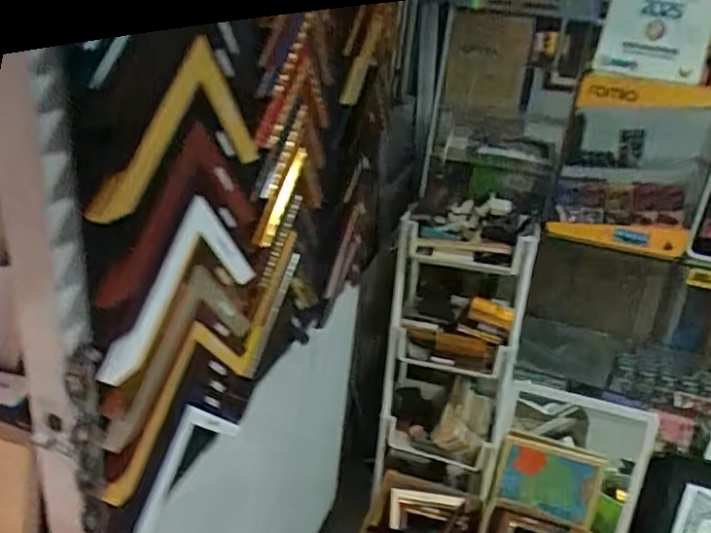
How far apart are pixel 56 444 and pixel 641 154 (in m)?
1.441

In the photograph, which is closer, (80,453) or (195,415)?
(80,453)

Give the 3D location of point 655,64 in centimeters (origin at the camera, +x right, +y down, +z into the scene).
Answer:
(68.8, -46.4, 138.9)

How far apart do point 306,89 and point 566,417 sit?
5.481 feet

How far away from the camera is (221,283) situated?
28.45 inches

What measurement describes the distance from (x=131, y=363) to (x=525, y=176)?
4.849 feet

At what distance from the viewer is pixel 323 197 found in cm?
100.6

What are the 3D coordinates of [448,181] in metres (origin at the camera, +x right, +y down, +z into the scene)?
(0.315, -0.287, 2.039)

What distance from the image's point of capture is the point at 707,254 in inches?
56.81

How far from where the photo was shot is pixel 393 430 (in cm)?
164.2

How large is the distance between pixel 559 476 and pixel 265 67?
4.713 feet

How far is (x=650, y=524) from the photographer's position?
1710 millimetres

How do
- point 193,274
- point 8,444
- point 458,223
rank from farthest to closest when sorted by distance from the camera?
point 458,223 → point 8,444 → point 193,274

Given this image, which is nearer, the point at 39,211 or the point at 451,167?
the point at 39,211

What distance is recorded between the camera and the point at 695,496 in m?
1.650

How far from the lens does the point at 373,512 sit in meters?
1.554

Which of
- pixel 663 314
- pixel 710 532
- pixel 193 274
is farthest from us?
pixel 663 314

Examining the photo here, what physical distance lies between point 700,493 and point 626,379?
37.0 cm

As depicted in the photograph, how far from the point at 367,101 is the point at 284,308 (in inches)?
23.78

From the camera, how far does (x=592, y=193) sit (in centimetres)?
156.5

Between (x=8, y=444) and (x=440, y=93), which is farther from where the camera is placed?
(x=440, y=93)

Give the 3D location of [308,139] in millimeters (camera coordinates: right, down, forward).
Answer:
(-76, -205, 979)

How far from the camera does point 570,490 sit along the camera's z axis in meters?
1.675
